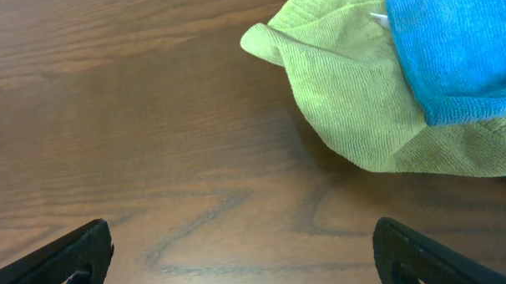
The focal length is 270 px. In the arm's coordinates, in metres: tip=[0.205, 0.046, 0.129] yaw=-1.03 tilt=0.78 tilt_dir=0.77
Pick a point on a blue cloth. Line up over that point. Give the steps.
Blue cloth: pixel (449, 24)
Where the gripper would land: (275, 234)
Offset right in the image ≈ 0.135 m
Offset up in the image ≈ 0.144 m
Image right, in the arm's axes = (cos(yaw), sin(yaw)) = (cos(-1.03), sin(-1.03)) = (0.515, -0.857)
Image up, in the arm's axes = (-sin(yaw), cos(yaw)) = (0.857, 0.515)
Move = offset right · image right + offset up · image up = 0.135 · (0.515, -0.857) + 0.144 · (0.857, 0.515) = (0.193, -0.042) m
Goal = tip + move = (0.205, 0.046) + (0.193, -0.042) = (0.398, 0.004) m
Length of the move = √(0.193² + (-0.042)²) = 0.198 m
Lined up before the move (within 0.02 m)? 0.198 ≥ 0.02, so no
